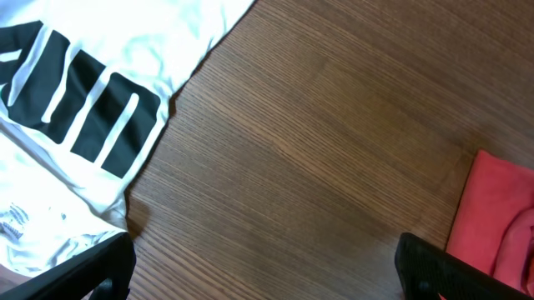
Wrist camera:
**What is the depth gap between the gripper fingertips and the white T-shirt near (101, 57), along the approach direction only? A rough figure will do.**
Approx. 6 in.

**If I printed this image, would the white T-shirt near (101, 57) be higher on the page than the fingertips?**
Yes.

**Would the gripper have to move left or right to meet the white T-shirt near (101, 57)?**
Left.

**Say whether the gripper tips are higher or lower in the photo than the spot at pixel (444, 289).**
Higher.

